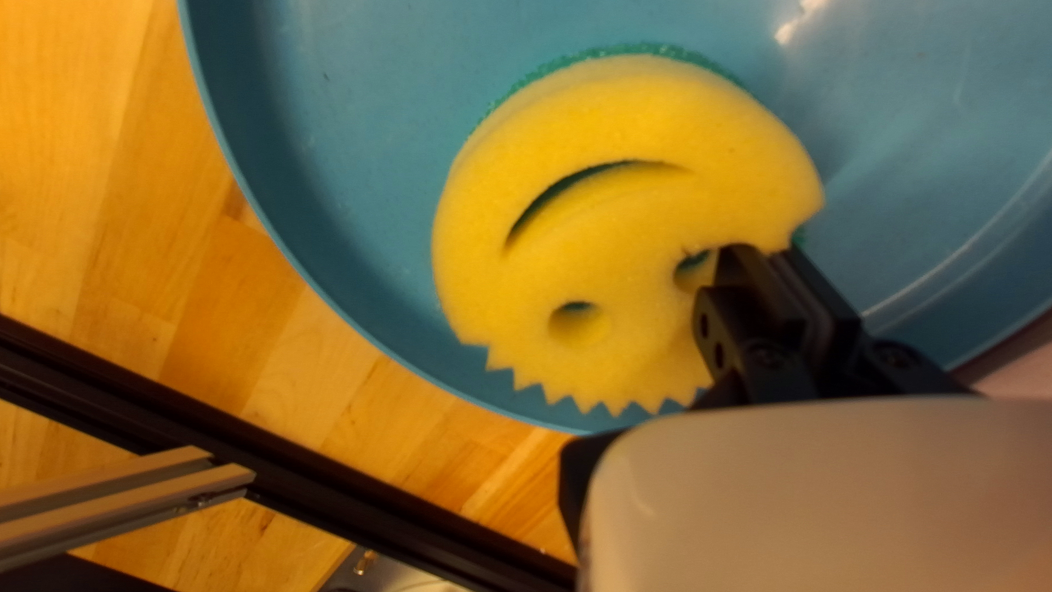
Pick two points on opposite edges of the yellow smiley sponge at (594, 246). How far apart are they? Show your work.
Actual size ≈ 9.2 cm
Opposite edges: (512, 369), (711, 73)
Size in the image = √((711 − 512)² + (369 − 73)²) = 357 px
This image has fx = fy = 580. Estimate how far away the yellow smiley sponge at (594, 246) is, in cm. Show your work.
Depth = focal length × actual size / size in the image = 580 × 9.2 / 357 = 14.9 cm
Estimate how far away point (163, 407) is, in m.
0.234
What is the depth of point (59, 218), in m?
0.199
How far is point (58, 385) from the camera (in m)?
0.216
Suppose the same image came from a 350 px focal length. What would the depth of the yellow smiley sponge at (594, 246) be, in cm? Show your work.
Depth = focal length × actual size / size in the image = 350 × 9.2 / 357 = 9.0 cm
